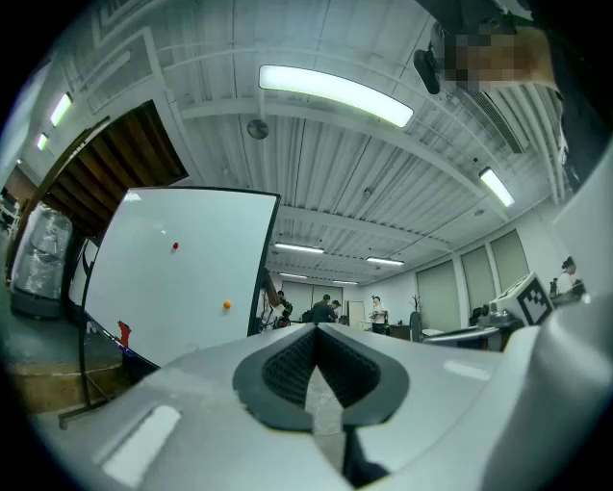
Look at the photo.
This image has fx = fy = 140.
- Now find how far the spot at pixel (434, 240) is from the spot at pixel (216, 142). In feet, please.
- approximately 14.8 ft
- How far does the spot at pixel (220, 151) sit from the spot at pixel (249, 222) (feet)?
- approximately 5.6 ft
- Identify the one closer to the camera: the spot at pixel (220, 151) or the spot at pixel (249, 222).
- the spot at pixel (249, 222)
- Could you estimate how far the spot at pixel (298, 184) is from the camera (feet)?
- approximately 6.7 ft
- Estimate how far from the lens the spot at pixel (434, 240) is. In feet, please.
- approximately 9.1 ft
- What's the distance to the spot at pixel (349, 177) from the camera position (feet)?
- approximately 5.9 ft
